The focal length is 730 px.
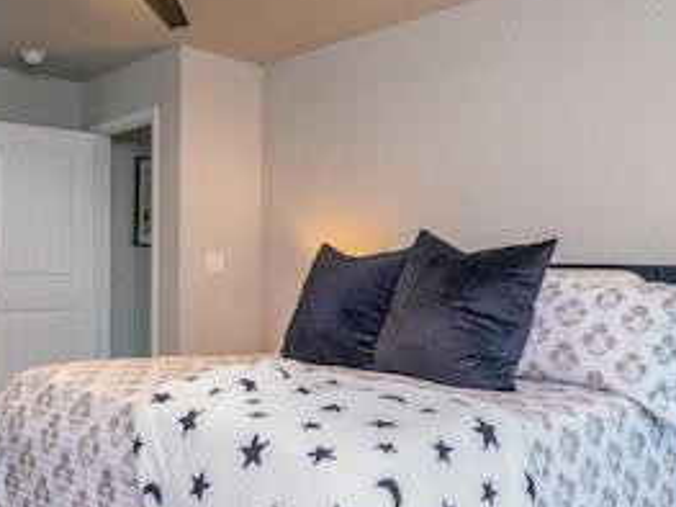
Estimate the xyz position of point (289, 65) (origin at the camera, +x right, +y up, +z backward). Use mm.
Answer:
(-304, 1156, -4597)

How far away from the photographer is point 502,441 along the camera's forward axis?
5.07 ft

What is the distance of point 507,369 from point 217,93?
2.94m

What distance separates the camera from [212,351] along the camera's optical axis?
176 inches

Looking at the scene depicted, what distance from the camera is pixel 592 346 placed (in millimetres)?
2333

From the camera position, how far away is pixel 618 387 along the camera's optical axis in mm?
2233

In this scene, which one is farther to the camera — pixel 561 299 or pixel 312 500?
pixel 561 299

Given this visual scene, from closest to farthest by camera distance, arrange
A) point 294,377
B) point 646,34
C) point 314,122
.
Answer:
point 294,377, point 646,34, point 314,122

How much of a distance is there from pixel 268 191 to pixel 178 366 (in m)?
2.35

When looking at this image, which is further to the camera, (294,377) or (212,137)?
(212,137)

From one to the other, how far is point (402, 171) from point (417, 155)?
124 millimetres

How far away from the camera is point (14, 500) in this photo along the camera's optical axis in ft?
6.87

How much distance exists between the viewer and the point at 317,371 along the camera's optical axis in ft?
7.36

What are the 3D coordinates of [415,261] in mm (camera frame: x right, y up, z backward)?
(275, -32, -2621)

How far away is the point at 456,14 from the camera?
12.2 feet

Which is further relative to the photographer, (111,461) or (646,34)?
(646,34)

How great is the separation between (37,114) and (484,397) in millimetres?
4163

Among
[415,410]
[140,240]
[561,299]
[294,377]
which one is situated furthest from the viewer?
[140,240]

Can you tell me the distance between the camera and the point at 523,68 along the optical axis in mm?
3449

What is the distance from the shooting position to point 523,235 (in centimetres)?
343

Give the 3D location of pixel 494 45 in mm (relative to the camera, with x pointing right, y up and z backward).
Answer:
(750, 990, -3552)

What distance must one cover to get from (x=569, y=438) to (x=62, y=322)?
4.04 meters

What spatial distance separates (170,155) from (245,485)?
3299 millimetres
